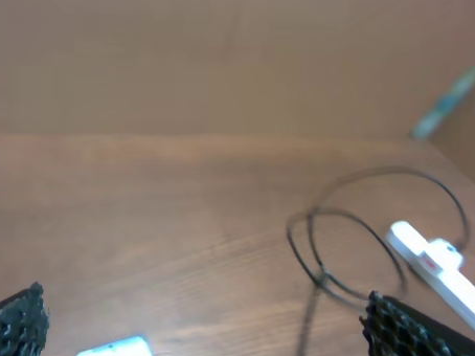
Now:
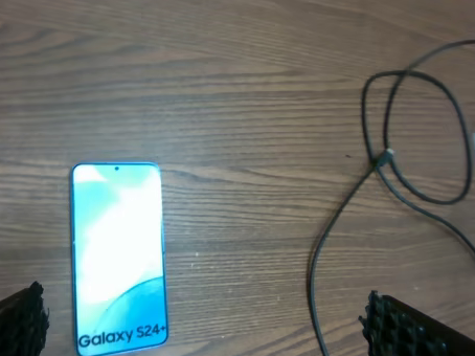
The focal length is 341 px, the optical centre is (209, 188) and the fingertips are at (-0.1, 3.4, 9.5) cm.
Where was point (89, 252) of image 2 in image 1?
out of view
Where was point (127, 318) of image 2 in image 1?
out of view
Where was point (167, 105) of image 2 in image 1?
[143, 289]
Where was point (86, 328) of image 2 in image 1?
out of view
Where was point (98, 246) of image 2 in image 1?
out of view
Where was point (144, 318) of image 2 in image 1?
out of view
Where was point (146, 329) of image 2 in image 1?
out of view
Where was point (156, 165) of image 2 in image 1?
[144, 338]
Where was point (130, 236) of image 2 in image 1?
out of view
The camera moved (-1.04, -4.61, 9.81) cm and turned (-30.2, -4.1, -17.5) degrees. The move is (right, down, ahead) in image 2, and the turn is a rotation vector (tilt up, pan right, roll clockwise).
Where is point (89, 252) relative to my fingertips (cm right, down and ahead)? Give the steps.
In image 1: out of view, so can't triangulate
Estimated depth ≈ 27.9 cm
Right of the camera = (x − centre x) × depth / focal length = (89 − 209) × 27.9 / 341 = -9.8 cm
Down from the camera = (y − centre y) × depth / focal length = (252 − 188) × 27.9 / 341 = 5.2 cm
From the fingertips = (right, down, depth) − fingertips = (-9.8, 5.2, 27.9) − (-0.1, 3.4, 9.5) = (-9.7, 1.8, 18.4) cm
Between the fingers? no
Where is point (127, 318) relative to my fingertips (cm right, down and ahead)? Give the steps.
In image 1: out of view, so can't triangulate
Estimated depth ≈ 28.2 cm
Right of the camera ≈ -6.8 cm
Down from the camera ≈ 10.9 cm
From the fingertips = (right, down, depth) − fingertips = (-6.8, 10.9, 28.2) − (-0.1, 3.4, 9.5) = (-6.7, 7.5, 18.7) cm
Between the fingers? no
